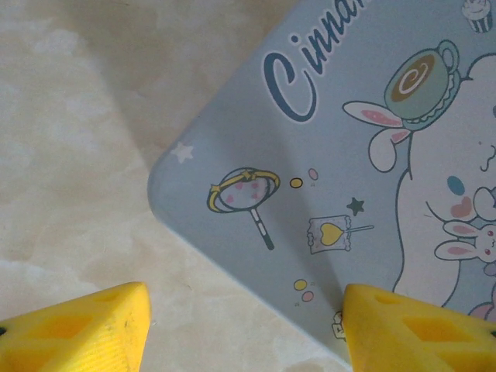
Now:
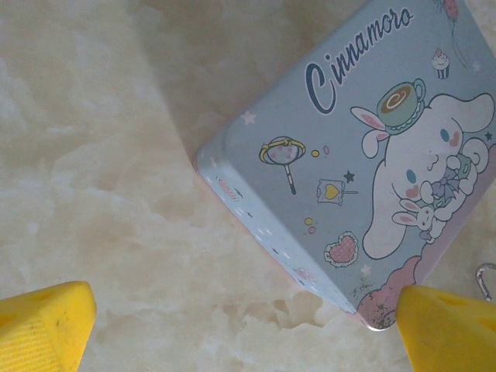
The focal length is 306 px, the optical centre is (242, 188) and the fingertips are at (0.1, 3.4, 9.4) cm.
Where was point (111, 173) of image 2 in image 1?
[26, 239]
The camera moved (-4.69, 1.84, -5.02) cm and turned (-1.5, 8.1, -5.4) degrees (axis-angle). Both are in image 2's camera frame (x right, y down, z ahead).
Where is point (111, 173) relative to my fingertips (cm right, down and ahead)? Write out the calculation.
Match in image 1: (26, 239)
Lens distortion: small
Corrected for the turn = (26, 239) rotated by (1.5, -8.1, 5.4) degrees = (-50, 211)
Shift in x = -50 - 111 = -161 px
Pixels from centre = -50 - 242 = -292 px
Depth = (focal length × move right - pixels from centre × move ahead) / shift = (306 × (-4.69) - (-292) × (-5.02)) / (-161) = (-1435.14 - 1465.84) / (-161) = -2900.98 / (-161) = 18.0 cm
Right of the camera = (x - centre x) × depth / focal length = (111 - 242) × 18.0 / 306 = -7.7 cm
Down from the camera = (y - centre y) × depth / focal length = (173 - 188) × 18.0 / 306 = -0.9 cm
Offset = (right, down, depth) - fingertips = (-7.7, -0.9, 18.0) - (0.1, 3.4, 9.4) = (-7.8, -4.3, 8.6) cm
Is that point where the fingertips would close? no
